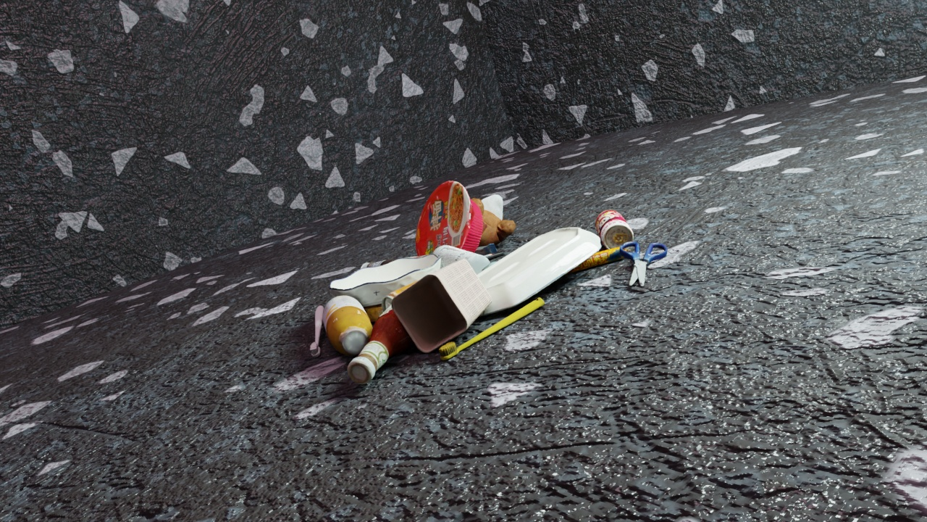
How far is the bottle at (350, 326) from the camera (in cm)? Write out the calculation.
Edges: (347, 295), (347, 355)
Real span ≈ 9.2 cm
Span in pixels = 355 − 295 = 60 px
Focal length ≈ 660 px
Distance = focal length × real span / span in pixels = 660 × 9.2 / 60 = 101.2 cm
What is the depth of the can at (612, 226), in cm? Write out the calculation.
Edges: (606, 209), (620, 245)
Real span ≈ 6.8 cm
Span in pixels = √((620 − 606)² + (245 − 209)²) = 39 px
Distance = focal length × real span / span in pixels = 660 × 6.8 / 39 = 115.1 cm
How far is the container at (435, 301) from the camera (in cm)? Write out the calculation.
Edges: (404, 329), (481, 281)
Real span ≈ 12.7 cm
Span in pixels = √((481 − 404)² + (329 − 281)²) = 91 px
Distance = focal length × real span / span in pixels = 660 × 12.7 / 91 = 92.1 cm
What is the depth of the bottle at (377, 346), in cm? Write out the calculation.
Edges: (347, 373), (403, 325)
Real span ≈ 10.1 cm
Span in pixels = √((403 − 347)² + (373 − 325)²) = 74 px
Distance = focal length × real span / span in pixels = 660 × 10.1 / 74 = 90.1 cm
